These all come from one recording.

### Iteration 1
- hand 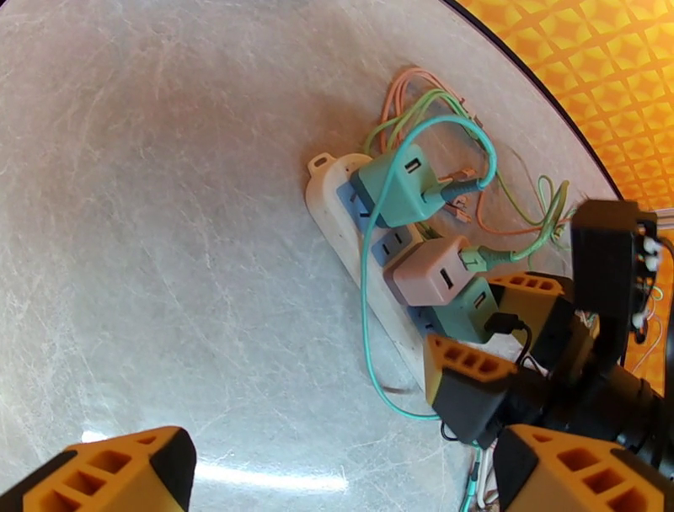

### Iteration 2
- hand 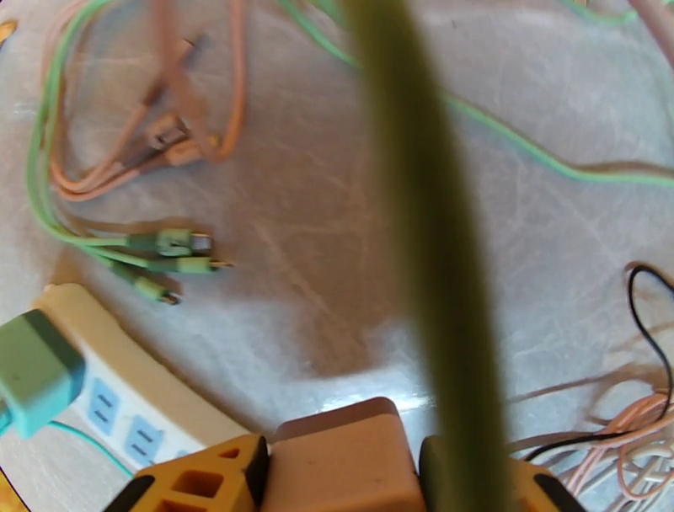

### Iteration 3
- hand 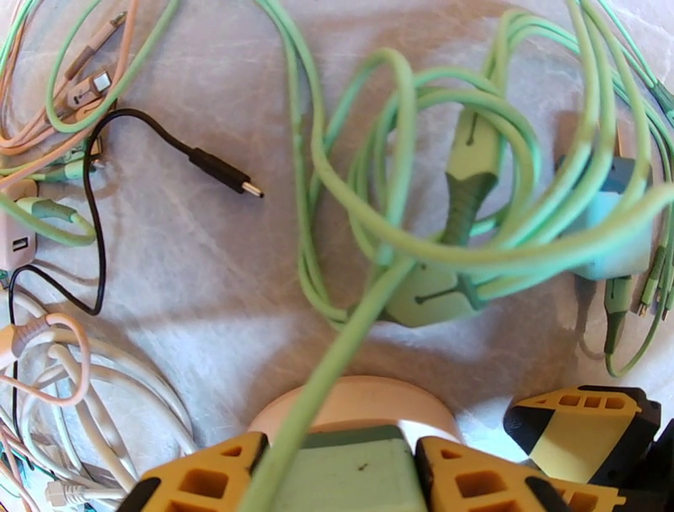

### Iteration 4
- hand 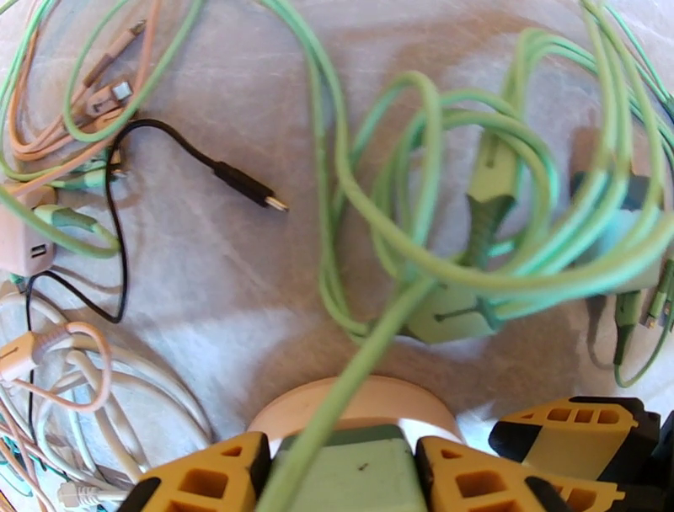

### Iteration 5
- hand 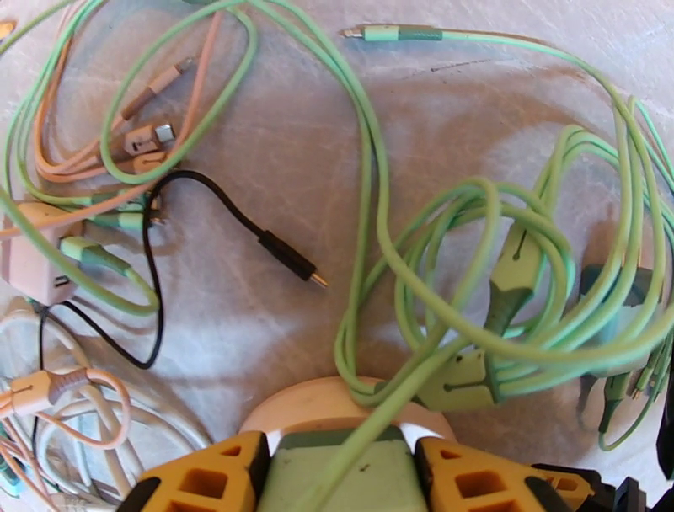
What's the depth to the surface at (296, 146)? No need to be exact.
5 in

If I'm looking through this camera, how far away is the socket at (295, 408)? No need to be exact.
5 in

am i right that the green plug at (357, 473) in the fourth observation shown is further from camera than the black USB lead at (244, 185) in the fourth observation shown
No

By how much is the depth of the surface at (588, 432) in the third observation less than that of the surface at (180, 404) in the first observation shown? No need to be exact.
3 in

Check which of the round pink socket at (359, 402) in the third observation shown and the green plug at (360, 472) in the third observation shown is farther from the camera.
The round pink socket

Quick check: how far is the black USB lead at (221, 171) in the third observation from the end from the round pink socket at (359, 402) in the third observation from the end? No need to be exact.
4 in

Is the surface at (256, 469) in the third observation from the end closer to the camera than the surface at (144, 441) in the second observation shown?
Yes

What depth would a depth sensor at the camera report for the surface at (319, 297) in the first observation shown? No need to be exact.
9 in

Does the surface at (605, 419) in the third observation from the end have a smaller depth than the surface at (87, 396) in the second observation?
Yes

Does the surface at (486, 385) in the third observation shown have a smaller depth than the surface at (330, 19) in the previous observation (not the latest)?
No

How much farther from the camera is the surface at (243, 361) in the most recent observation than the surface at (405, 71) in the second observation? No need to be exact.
1 in

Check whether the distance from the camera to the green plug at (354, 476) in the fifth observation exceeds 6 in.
No

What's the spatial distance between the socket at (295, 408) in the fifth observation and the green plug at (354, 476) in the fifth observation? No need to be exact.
2 in

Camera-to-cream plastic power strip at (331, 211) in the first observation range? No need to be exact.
8 in

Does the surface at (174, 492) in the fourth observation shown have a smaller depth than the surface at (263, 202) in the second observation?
Yes

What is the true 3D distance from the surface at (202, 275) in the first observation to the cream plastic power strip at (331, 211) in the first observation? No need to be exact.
3 in

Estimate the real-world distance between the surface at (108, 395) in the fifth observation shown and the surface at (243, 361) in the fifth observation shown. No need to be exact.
3 in

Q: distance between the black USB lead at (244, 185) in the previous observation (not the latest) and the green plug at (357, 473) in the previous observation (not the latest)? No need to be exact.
4 in

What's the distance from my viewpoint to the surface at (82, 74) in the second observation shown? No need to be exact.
5 in

